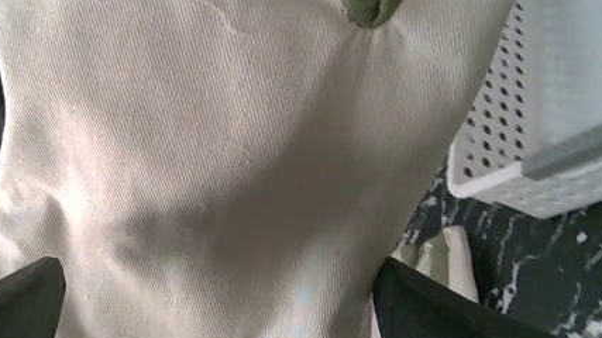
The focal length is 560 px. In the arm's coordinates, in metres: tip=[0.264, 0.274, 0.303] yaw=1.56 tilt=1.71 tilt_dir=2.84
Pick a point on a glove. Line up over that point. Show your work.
Glove: pixel (244, 42)
Spot straight below the gripper: (218, 268)
Offset right in the picture ~ 0.056 m
Offset up in the picture ~ 0.006 m
Picture right, in the arm's axes = (cos(yaw), sin(yaw)) = (cos(1.56), sin(1.56)) = (0.011, 1.000)
Picture up, in the arm's axes = (-sin(yaw), cos(yaw)) = (-1.000, 0.011)
Move = offset right * picture right + offset up * picture up = 0.056 * (0.011, 1.000) + 0.006 * (-1.000, 0.011) = (-0.005, 0.056) m
Goal = tip + move = (0.264, 0.274) + (-0.005, 0.056) = (0.259, 0.330) m
Length of the move = sqrt((-0.005)**2 + 0.056**2) = 0.056 m
Already lined up (within 0.02 m)? 0.056 >= 0.02, so no
